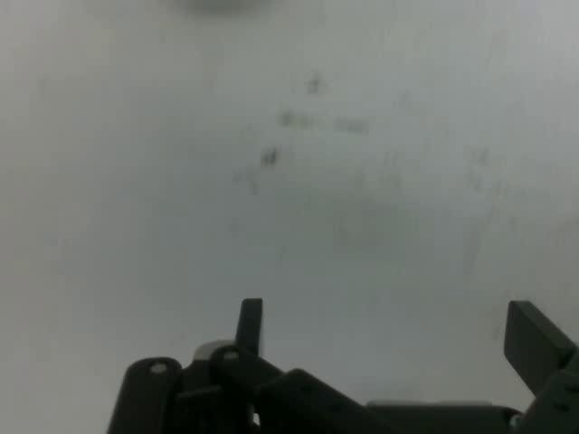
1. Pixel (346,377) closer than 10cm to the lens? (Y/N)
N
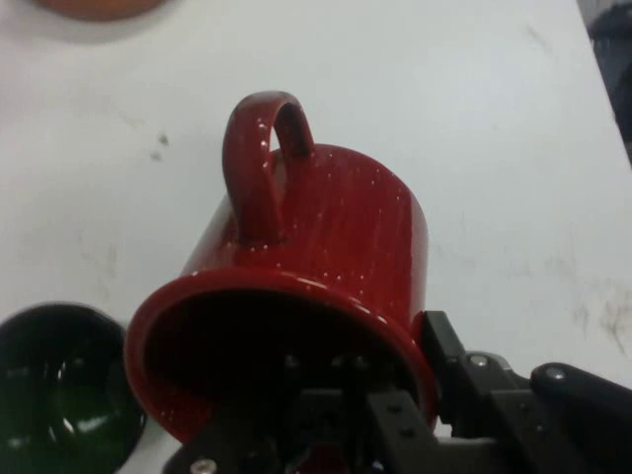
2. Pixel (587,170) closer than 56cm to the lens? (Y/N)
Y
